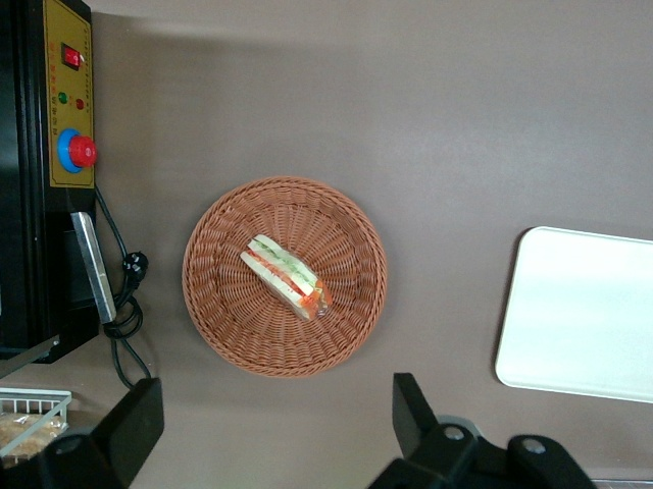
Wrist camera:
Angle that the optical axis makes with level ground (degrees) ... 83
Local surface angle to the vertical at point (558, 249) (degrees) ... 90
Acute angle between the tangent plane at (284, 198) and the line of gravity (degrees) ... 42
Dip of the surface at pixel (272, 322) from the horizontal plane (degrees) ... 3
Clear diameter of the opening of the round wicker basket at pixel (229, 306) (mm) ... 274
